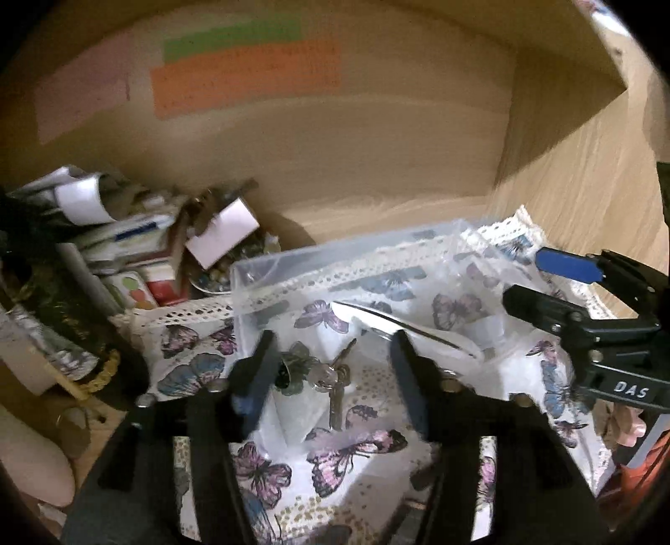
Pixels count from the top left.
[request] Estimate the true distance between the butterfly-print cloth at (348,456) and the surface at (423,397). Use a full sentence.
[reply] Measured in 3D, the distance from the butterfly-print cloth at (348,456) to the surface at (423,397) is 13.8 centimeters.
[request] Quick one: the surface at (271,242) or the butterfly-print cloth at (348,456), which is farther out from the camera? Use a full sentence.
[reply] Of the butterfly-print cloth at (348,456) and the surface at (271,242), the more remote from the camera is the surface at (271,242).
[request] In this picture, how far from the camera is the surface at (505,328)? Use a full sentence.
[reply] The surface at (505,328) appears at a camera distance of 23.5 centimeters.
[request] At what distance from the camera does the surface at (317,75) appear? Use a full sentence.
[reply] The surface at (317,75) lies at roughly 21.9 centimeters from the camera.
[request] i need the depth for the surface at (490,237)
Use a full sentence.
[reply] The distance from the camera to the surface at (490,237) is 36.1 centimeters.
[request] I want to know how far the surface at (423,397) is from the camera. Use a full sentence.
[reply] From where the picture was taken, the surface at (423,397) is about 6.6 centimeters away.
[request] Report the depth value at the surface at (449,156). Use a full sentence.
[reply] In camera coordinates, the surface at (449,156) has a depth of 34.2 centimeters.
